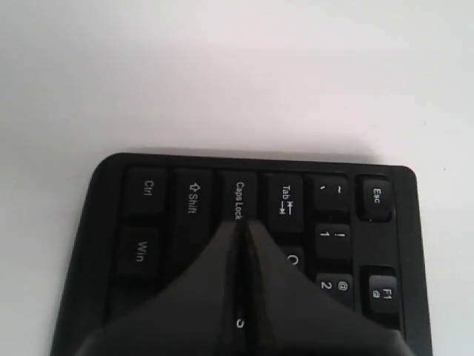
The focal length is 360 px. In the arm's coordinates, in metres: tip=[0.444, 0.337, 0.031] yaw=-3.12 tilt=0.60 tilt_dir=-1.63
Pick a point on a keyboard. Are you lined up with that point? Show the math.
Keyboard: pixel (343, 220)
Where the gripper would land if lowered vertically: (232, 262)
Offset right in the picture ≈ 0.044 m
Offset up in the picture ≈ 0.018 m
Picture right, in the arm's axes = (cos(yaw), sin(yaw)) = (cos(-3.12), sin(-3.12)) = (-1.000, -0.022)
Picture up, in the arm's axes = (-sin(yaw), cos(yaw)) = (0.022, -1.000)
Move = offset right × picture right + offset up × picture up = 0.044 × (-1.000, -0.022) + 0.018 × (0.022, -1.000) = (-0.044, -0.019) m
Target = tip + move = (0.444, 0.337) + (-0.044, -0.019) = (0.400, 0.318) m
Distance to move = √((-0.044)² + (-0.019)²) = 0.048 m
Lined up (within 0.02 m)? 0.048 ≥ 0.02, so no
